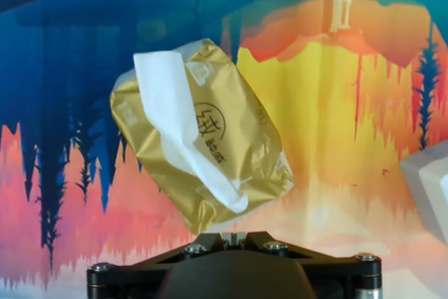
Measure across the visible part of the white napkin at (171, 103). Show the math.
Physical size ~ 10.2 cm
Endpoints: (148, 53), (214, 196)
Size in pixels = sqrt((214 - 148)**2 + (196 - 53)**2) = 157 px
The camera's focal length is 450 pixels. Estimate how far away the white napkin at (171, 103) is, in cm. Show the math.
Depth = focal length * physical size / size in pixels = 450 * 10.2 / 157 = 29.2 cm
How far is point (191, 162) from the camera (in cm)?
29.3
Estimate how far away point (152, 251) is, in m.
0.38
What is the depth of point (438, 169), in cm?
33.1
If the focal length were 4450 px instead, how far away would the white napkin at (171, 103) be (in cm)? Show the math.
Depth = focal length * physical size / size in pixels = 4450 * 10.2 / 157 = 289.1 cm
